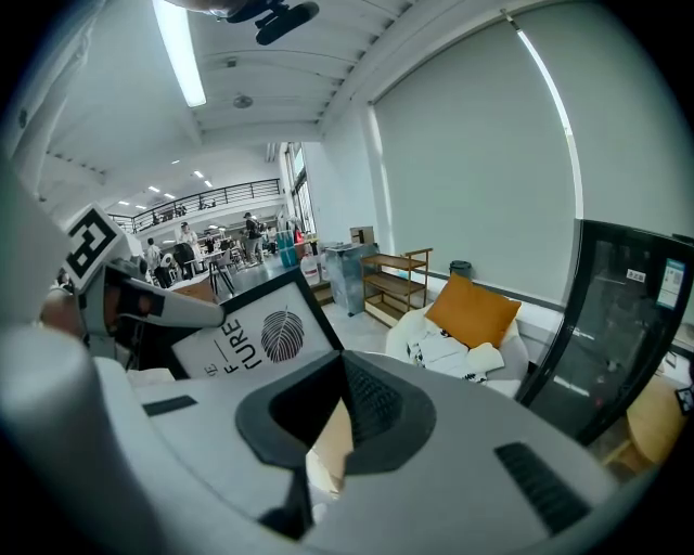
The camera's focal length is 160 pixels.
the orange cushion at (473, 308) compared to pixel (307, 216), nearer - The orange cushion at (473, 308).
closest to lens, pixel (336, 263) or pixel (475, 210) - Pixel (475, 210).
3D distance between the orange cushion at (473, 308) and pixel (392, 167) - 1.58 meters.
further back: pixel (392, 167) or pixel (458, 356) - Pixel (392, 167).
